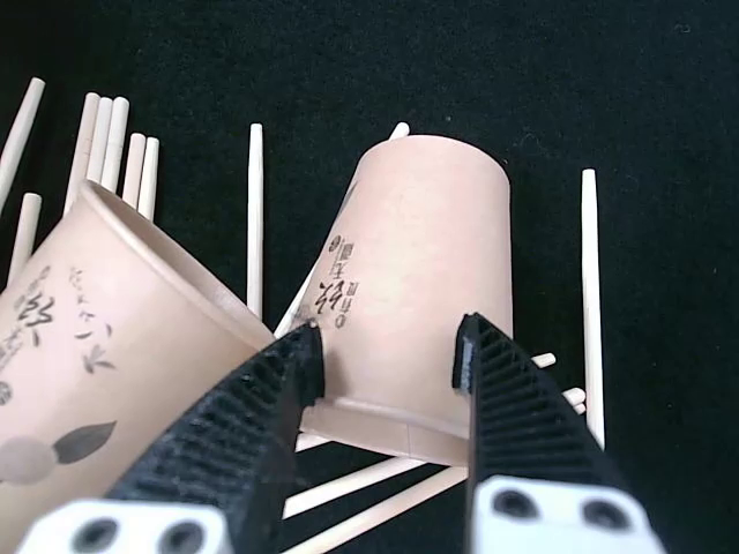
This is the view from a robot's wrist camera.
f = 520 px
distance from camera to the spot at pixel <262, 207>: 8 inches
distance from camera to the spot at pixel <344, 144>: 8 inches
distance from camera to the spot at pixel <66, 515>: 3 inches
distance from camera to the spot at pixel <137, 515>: 3 inches
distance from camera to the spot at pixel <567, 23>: 8 inches
